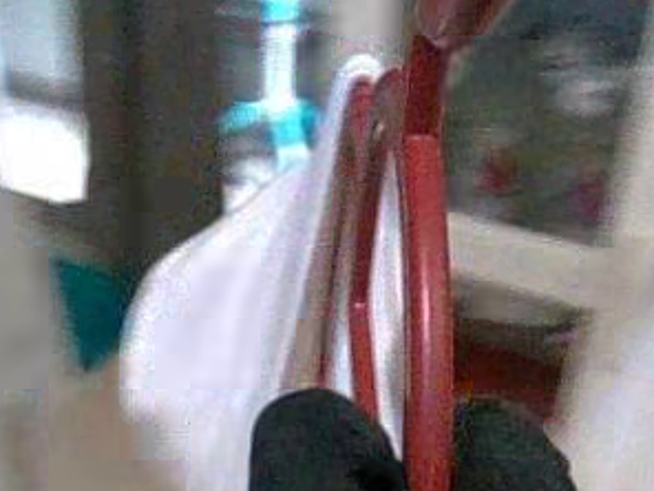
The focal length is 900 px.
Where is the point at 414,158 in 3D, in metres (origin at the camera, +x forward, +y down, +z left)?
(0.095, -0.009, -0.009)

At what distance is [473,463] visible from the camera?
78 millimetres

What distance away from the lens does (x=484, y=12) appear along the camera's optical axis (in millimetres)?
81

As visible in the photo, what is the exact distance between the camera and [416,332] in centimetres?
8.9

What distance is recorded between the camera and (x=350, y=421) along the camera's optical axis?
0.082 metres

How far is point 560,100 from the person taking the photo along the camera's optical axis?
2.853ft

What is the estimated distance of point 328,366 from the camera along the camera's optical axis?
6.26 inches

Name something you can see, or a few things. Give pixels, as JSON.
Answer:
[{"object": "red hanger", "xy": [425, 244]}]

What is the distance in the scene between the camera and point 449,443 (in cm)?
8.2

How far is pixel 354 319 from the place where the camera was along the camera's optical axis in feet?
0.485
